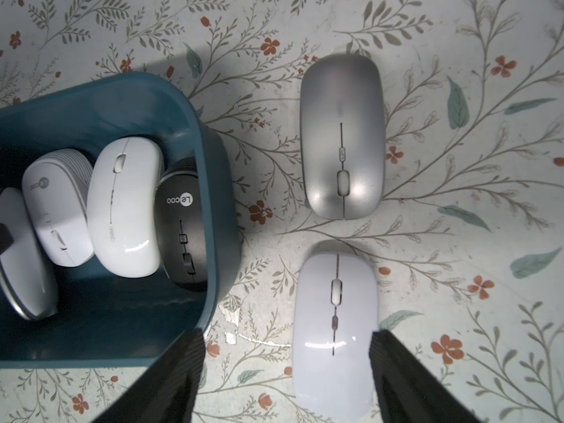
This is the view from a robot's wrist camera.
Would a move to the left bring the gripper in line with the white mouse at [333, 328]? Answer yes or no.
no
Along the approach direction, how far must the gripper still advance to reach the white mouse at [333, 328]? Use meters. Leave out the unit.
0.046
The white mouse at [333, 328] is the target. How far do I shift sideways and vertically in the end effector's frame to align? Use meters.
right 0.028; down 0.051
